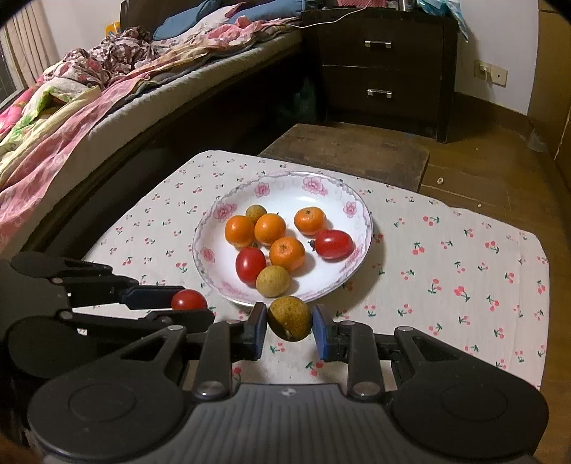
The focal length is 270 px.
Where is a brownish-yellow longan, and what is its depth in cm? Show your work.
Pixel: (290, 318)
Endpoints: (289, 296), (289, 341)
Apparent size = 341 - 296 = 45 px
Real size ≈ 2.5 cm
Depth = focal length * real size / apparent size = 270 * 2.5 / 45 = 15.0 cm
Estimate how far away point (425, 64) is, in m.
0.662
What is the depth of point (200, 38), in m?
0.695
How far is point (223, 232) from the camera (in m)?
0.308
